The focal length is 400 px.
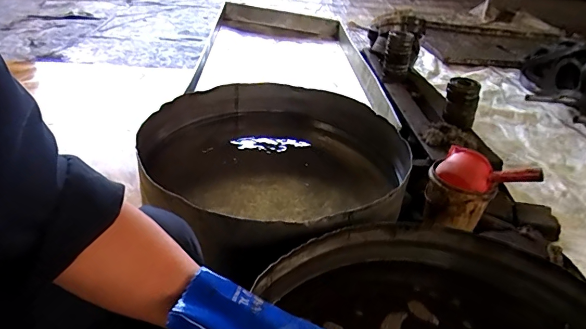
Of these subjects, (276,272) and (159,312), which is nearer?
(159,312)

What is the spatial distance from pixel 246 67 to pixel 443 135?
1293 millimetres

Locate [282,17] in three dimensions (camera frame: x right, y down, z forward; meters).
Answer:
(-0.064, -0.926, 2.493)

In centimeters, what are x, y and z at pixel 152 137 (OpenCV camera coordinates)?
(-31.2, -5.9, 89.1)

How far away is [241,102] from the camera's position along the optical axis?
114.5 centimetres

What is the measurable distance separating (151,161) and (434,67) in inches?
86.15

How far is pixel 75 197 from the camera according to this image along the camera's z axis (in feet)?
1.130

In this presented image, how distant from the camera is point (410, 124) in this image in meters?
1.595

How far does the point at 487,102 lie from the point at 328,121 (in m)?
1.480

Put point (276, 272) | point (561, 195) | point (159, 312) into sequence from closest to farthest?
1. point (159, 312)
2. point (276, 272)
3. point (561, 195)

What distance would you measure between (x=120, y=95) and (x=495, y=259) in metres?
1.995

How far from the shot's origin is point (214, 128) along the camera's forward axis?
3.662 feet

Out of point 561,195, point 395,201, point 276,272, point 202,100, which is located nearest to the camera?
point 276,272

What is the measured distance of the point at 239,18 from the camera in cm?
240.8

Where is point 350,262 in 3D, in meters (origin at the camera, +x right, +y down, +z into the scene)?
(0.097, 0.165, 0.678)

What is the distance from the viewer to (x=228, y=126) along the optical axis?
3.800 ft

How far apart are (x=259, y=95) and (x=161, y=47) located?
1.565 metres

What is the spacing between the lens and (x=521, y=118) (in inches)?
78.61

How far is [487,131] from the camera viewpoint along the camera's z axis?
1914mm

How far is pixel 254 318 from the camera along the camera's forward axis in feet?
1.205

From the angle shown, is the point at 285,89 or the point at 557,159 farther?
the point at 557,159

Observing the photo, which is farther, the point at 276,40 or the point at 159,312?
the point at 276,40
